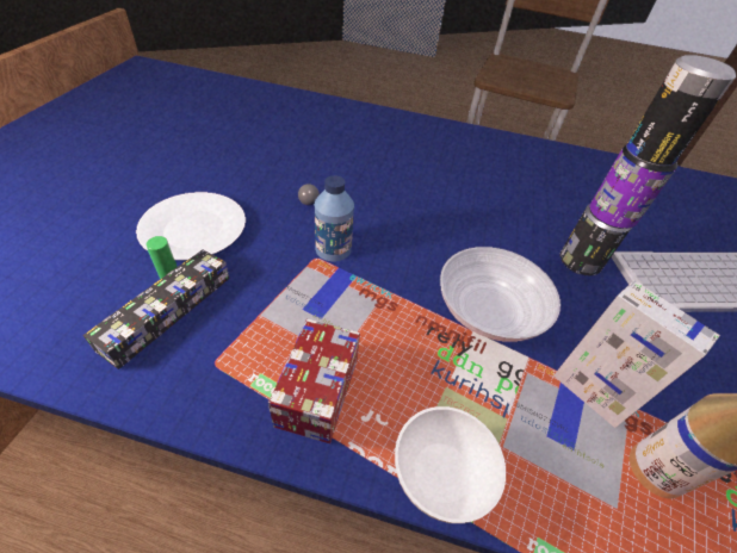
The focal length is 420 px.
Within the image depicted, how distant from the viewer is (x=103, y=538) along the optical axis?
3.247 ft

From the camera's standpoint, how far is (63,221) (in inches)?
28.23

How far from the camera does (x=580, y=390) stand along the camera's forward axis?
55.4cm

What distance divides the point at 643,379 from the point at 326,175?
25.59 inches

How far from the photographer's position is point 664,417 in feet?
1.81

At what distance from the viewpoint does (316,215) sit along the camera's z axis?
0.65 metres

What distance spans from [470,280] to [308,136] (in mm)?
535

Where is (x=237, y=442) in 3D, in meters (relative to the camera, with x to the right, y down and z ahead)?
(-0.152, 0.194, 0.491)

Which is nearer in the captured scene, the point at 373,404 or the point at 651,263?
the point at 373,404

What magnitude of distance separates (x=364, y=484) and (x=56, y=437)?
1083mm

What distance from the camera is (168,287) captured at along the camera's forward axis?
587mm

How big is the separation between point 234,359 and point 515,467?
0.38 metres

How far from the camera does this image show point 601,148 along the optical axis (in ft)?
8.06

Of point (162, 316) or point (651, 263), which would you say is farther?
point (651, 263)

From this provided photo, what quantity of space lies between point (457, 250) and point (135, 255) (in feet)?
1.77

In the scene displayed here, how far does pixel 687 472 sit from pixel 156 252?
0.69 m

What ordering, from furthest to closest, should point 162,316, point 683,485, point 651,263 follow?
point 651,263 > point 162,316 > point 683,485

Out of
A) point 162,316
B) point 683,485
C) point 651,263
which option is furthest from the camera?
point 651,263

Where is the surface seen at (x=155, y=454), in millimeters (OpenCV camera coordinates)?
(-568, 476, 1122)

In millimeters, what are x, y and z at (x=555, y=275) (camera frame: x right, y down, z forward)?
(323, -1, 719)

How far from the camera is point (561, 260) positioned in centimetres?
74.7

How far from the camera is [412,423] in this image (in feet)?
1.57
